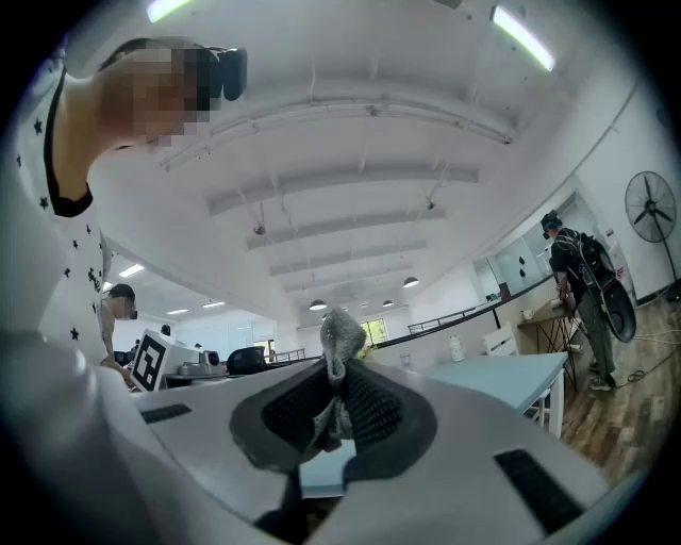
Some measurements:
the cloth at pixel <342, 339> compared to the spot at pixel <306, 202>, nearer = The cloth at pixel <342, 339>
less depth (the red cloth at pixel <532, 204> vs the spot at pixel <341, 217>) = Red cloth not found
